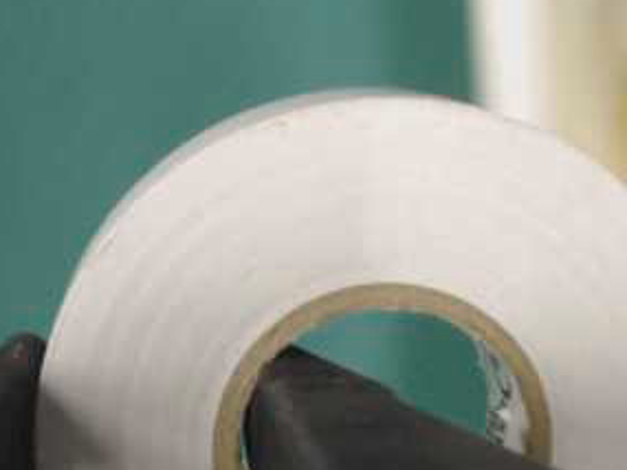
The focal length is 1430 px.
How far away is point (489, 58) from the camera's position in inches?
9.83

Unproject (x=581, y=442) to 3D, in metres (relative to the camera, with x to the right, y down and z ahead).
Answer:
(0.024, 0.019, 0.133)

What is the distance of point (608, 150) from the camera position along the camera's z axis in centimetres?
28.4

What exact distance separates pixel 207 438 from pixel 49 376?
1.6 cm

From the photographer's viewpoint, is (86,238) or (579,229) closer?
(579,229)

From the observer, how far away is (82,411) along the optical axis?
131 mm

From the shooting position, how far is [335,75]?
0.290 m

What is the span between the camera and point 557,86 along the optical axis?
24.5 centimetres

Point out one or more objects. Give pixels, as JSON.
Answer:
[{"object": "white roll", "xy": [392, 372]}]

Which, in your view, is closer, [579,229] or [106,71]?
[579,229]

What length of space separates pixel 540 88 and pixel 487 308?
11.9 cm

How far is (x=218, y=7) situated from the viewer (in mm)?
294

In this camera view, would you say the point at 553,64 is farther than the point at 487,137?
Yes

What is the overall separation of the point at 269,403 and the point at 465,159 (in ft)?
0.090

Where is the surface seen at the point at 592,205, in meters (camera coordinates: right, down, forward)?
(0.024, -0.003, 0.129)

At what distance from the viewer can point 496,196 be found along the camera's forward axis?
12.9 centimetres

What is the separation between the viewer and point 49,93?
0.941 ft

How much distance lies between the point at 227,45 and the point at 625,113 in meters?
0.079
